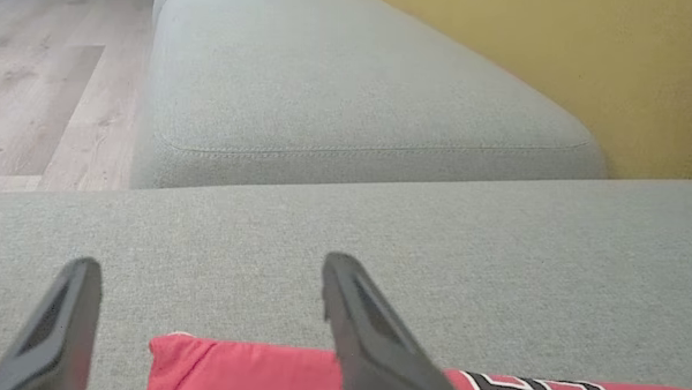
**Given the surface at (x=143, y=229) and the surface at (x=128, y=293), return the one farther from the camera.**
Probably the surface at (x=143, y=229).

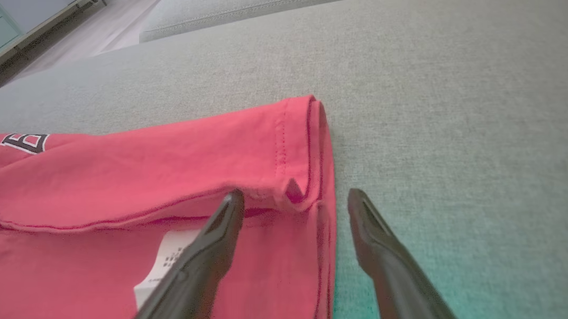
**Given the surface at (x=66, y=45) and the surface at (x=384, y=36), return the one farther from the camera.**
Probably the surface at (x=66, y=45).

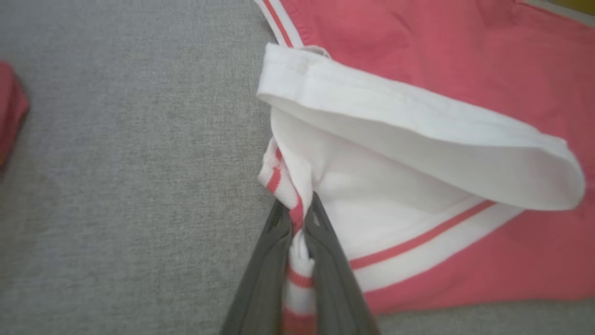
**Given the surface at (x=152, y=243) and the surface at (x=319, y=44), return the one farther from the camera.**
Probably the surface at (x=319, y=44).

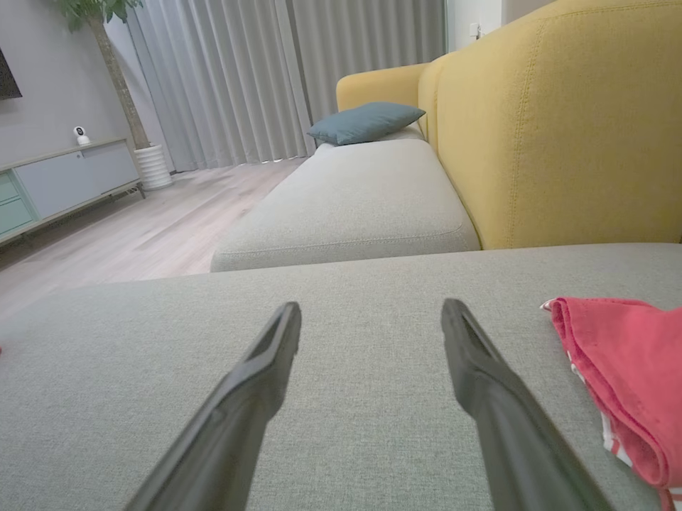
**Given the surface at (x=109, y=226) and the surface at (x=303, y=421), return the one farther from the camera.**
Probably the surface at (x=109, y=226).

